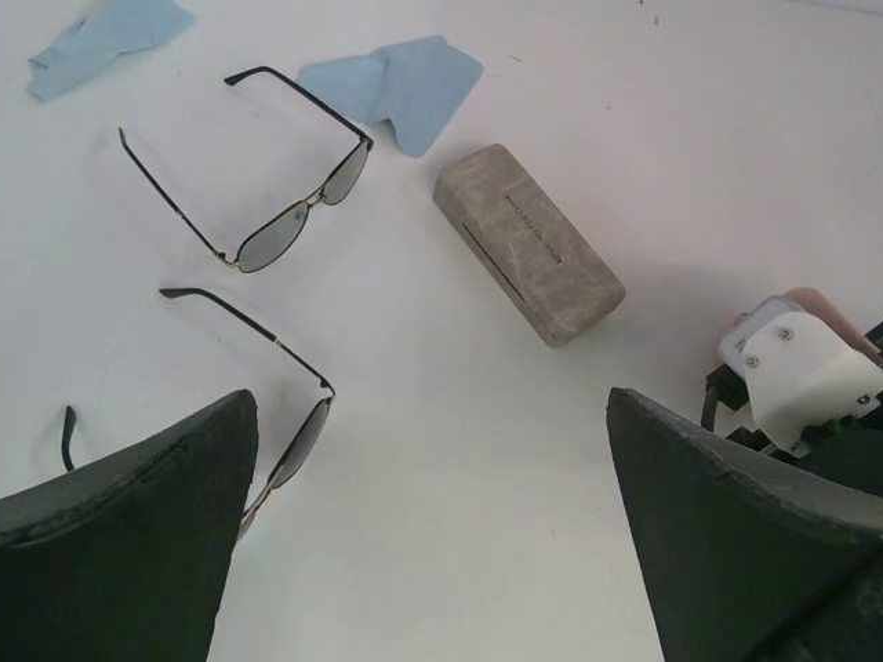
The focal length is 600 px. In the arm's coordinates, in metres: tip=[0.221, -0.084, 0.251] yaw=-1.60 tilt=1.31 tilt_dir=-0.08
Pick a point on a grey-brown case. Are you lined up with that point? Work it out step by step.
Grey-brown case: pixel (529, 261)
Where the gripper would land if it went straight down: (362, 521)
Gap right in the picture ~ 0.108 m
Gap up in the picture ~ 0.179 m
Picture right, in the arm's axes = (cos(yaw), sin(yaw)) = (cos(-1.60), sin(-1.60)) = (-0.029, -1.000)
Picture up, in the arm's axes = (-sin(yaw), cos(yaw)) = (1.000, -0.029)
Move = gap right * picture right + gap up * picture up = 0.108 * (-0.029, -1.000) + 0.179 * (1.000, -0.029) = (0.176, -0.113) m
New position = tip + move = (0.221, -0.084) + (0.176, -0.113) = (0.397, -0.197) m
Length of the move = sqrt(0.176**2 + (-0.113)**2) = 0.209 m
Lined up (within 0.02 m)? 0.209 >= 0.02, so no
